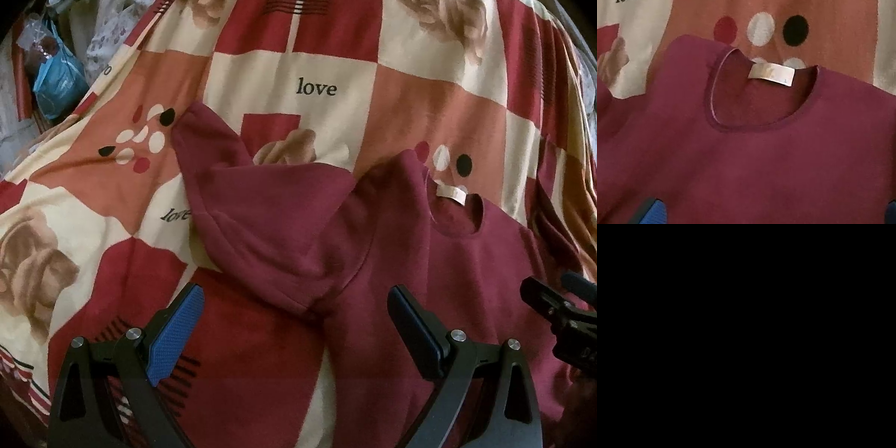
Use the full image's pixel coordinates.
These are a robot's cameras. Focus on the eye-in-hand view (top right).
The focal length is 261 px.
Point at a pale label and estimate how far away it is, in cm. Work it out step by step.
Location: (771, 74)
Edges: (751, 68), (793, 77)
Span in pixels = sqrt((793 - 751)^2 + (77 - 68)^2) = 43 px
Real span: about 4.6 cm
Depth = focal length * real span / span in pixels = 261 * 4.6 / 43 = 27.9 cm
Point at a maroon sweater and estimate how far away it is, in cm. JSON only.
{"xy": [770, 186], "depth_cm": 18.2}
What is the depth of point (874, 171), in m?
0.179
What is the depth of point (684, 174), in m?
0.187
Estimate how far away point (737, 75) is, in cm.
27.1
